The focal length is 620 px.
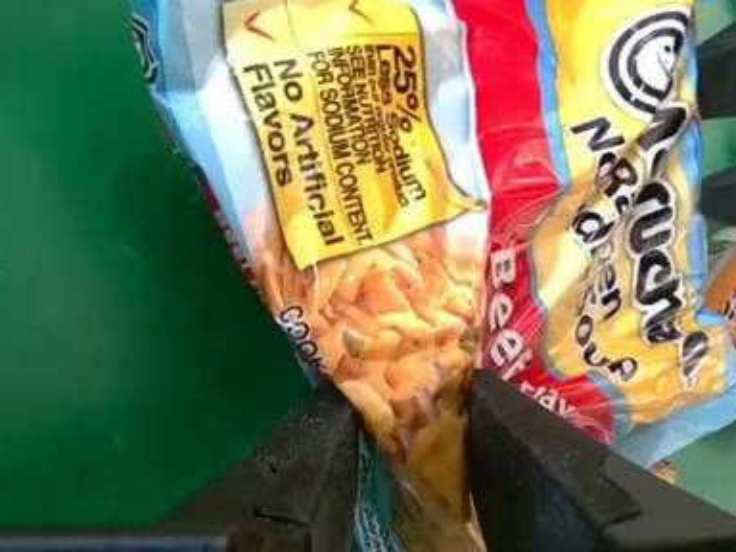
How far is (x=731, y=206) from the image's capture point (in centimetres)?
13.4

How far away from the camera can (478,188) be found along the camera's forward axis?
9.4 cm

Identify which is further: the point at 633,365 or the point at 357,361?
the point at 633,365

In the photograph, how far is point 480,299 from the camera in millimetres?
93

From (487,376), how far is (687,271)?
2.04 inches

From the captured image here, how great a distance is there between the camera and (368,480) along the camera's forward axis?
97 mm

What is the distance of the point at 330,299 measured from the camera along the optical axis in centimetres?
8.4

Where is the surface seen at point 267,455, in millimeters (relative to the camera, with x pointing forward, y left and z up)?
(72, 12, -21)

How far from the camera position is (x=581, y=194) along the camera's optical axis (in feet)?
0.350

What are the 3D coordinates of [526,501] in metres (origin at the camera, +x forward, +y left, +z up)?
(0.075, -0.019, -0.027)

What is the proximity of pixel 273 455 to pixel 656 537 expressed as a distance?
1.61 inches

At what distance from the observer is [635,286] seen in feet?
0.387

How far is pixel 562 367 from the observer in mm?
111

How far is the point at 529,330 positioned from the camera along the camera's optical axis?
4.16 inches

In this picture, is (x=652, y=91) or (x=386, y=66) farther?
(x=652, y=91)

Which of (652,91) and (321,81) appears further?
(652,91)

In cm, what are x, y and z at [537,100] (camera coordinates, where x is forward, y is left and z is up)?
(10.2, -2.7, 2.8)

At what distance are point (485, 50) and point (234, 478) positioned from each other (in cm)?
7.3

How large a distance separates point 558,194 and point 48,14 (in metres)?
0.088
